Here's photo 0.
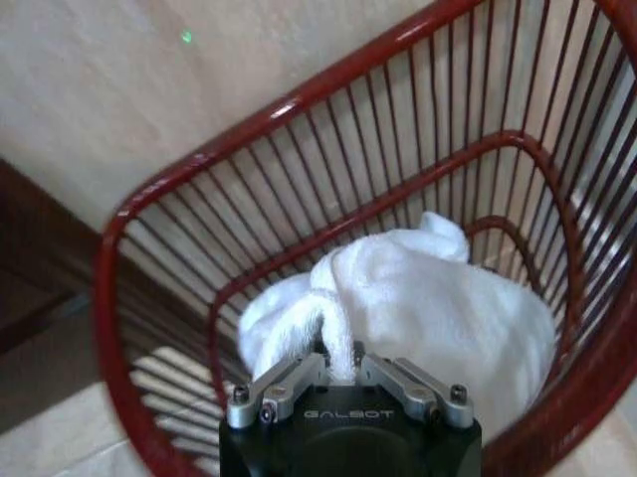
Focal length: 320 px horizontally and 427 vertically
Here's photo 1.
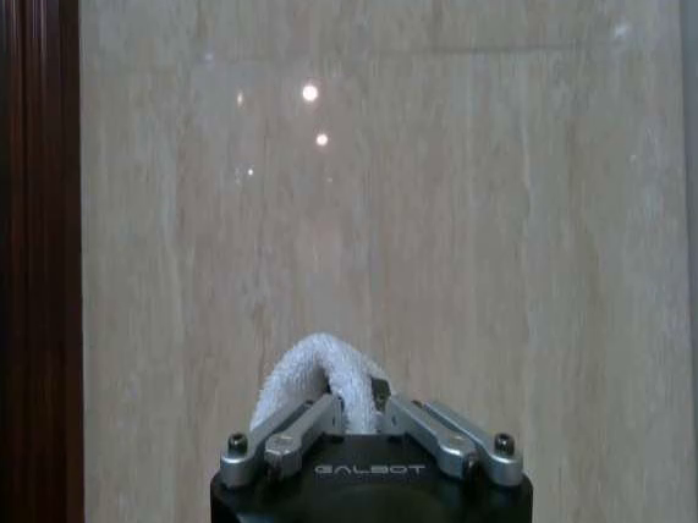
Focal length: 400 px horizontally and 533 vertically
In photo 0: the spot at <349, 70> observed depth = 27.0 centimeters.
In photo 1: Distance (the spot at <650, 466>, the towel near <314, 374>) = 30.4 centimeters.
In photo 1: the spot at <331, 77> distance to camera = 33.7 centimeters.
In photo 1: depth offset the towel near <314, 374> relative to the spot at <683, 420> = -13.7 centimeters.
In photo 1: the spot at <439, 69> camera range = 33.7 centimeters.
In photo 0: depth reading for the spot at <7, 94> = 24.2 centimeters.
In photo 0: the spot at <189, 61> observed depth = 25.4 centimeters.
